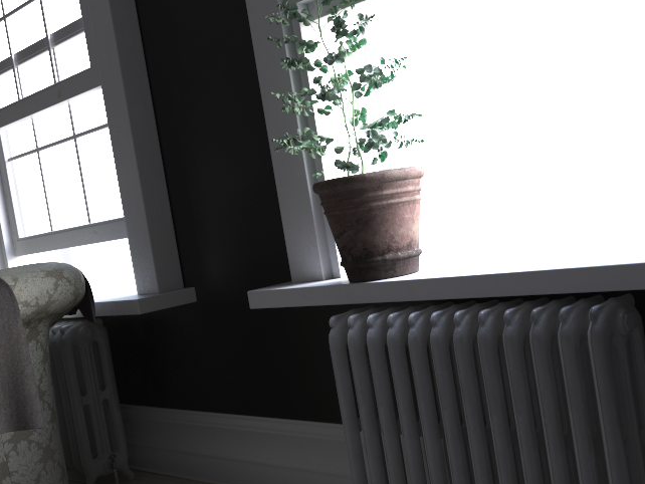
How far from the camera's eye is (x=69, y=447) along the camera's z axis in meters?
4.43

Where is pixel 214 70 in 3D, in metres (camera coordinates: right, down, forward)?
(-0.45, -0.71, 3.75)

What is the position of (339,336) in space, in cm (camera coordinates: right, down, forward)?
(5, 31, 287)

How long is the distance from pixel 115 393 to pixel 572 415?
276 cm

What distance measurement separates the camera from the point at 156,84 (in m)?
4.08

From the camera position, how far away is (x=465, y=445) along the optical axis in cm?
276

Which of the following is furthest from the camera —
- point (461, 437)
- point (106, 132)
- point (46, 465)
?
point (106, 132)

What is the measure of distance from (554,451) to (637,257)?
1.80ft

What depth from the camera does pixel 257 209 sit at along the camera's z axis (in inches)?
145

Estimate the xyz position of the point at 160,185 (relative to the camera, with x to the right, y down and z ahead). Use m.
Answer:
(-0.73, -0.26, 4.11)

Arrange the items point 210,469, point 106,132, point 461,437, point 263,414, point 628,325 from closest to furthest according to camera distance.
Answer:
point 628,325
point 461,437
point 263,414
point 210,469
point 106,132

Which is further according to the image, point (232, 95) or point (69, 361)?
point (69, 361)

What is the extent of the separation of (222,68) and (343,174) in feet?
2.68

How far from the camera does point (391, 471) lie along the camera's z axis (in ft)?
9.02

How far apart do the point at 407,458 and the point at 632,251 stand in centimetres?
91

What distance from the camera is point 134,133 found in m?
4.04

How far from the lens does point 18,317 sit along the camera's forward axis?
319cm

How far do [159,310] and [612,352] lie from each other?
2612 mm

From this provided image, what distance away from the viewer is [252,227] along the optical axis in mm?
3713

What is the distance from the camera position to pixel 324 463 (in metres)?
3.56

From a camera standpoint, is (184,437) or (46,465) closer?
(46,465)

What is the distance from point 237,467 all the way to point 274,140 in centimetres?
176
